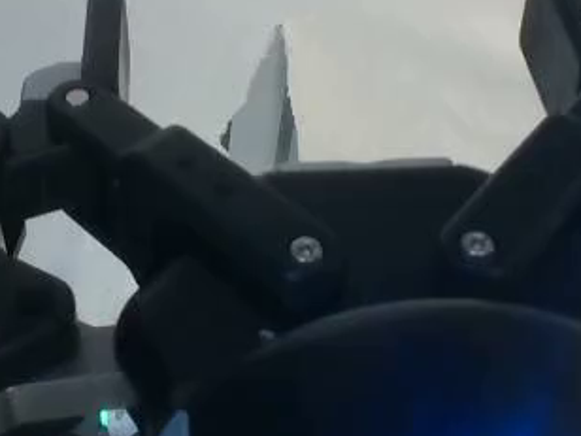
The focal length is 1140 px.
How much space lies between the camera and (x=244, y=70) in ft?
2.272

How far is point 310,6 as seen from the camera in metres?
0.659

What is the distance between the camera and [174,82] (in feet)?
2.285

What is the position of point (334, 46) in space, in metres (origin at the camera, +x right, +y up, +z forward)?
(0.026, 0.102, 0.682)

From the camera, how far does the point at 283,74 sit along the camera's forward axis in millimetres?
696

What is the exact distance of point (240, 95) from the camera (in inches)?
27.87

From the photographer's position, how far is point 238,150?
0.744 m

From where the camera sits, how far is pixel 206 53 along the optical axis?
68.1 centimetres

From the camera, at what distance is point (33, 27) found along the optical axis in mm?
661

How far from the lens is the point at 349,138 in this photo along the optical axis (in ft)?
2.416
